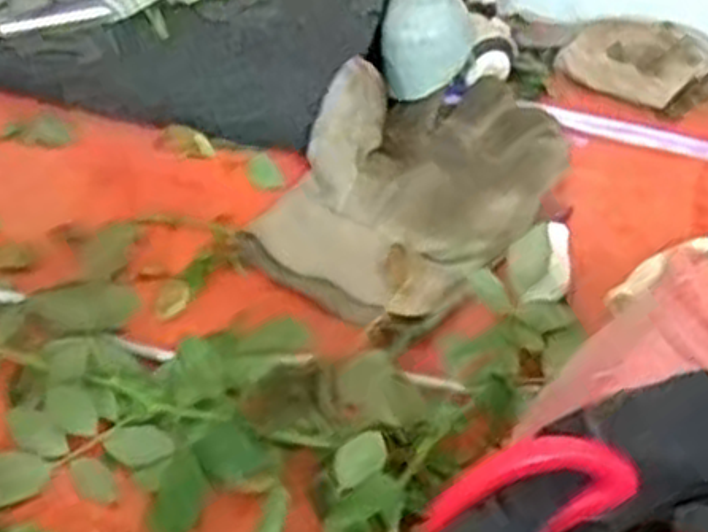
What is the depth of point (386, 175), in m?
0.701
